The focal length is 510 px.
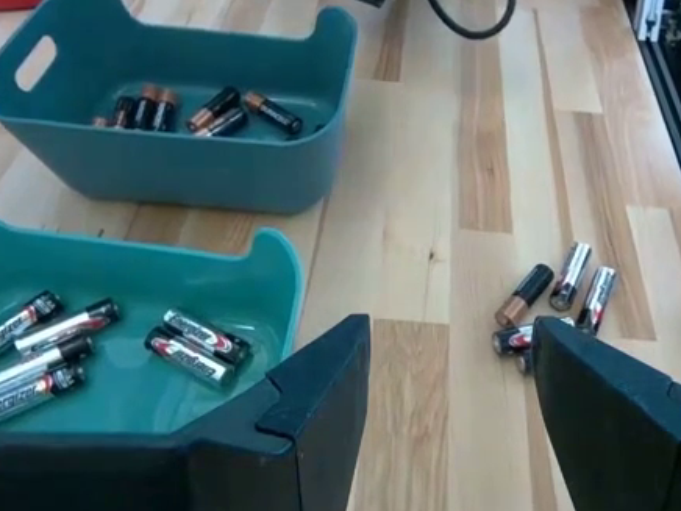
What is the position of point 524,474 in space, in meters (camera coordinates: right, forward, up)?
(0.096, 0.253, -0.114)

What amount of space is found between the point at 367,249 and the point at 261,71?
0.171 meters

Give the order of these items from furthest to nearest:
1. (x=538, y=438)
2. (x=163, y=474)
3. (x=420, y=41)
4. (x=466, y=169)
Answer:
(x=420, y=41), (x=466, y=169), (x=538, y=438), (x=163, y=474)

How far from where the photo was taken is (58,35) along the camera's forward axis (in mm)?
361

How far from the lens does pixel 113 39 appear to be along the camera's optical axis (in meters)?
0.394

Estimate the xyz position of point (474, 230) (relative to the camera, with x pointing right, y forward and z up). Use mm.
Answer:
(93, 342, 17)

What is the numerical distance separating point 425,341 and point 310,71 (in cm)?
22.8

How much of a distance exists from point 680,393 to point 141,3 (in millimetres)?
558

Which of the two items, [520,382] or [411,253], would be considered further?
[411,253]

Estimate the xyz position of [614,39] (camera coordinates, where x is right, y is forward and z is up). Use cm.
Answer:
(27.4, 47.1, 21.7)

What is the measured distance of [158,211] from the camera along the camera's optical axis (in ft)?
1.179

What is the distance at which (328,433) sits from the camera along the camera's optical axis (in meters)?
0.073

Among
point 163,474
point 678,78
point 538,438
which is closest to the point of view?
point 163,474

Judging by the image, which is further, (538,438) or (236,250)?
(236,250)

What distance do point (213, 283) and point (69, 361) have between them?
0.282ft

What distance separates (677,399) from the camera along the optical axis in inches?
2.48

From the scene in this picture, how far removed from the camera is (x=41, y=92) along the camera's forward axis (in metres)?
0.347

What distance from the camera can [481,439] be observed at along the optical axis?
0.865 feet

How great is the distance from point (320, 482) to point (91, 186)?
0.329 meters

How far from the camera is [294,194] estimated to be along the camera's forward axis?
1.095 feet

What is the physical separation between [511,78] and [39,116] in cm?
36.0

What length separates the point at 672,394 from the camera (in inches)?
2.54

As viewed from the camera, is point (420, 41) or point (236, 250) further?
point (420, 41)
